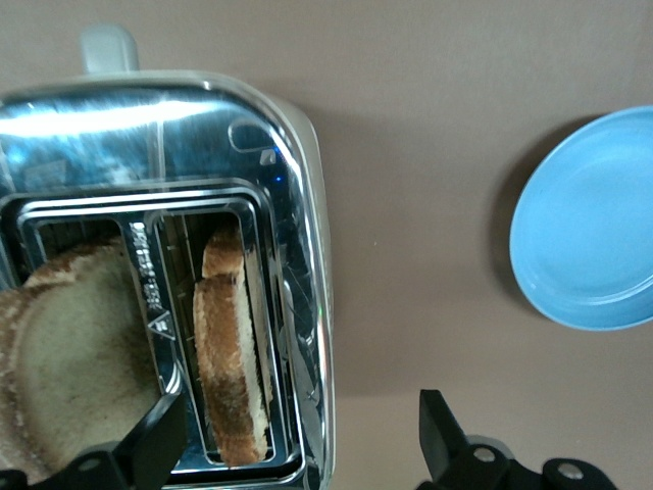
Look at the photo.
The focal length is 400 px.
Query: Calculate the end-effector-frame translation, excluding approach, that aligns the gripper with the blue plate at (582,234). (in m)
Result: Right: 0.240 metres, up: 0.059 metres
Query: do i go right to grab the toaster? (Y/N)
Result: N
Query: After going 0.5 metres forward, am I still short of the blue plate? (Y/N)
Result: N
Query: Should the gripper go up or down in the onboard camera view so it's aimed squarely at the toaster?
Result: Up
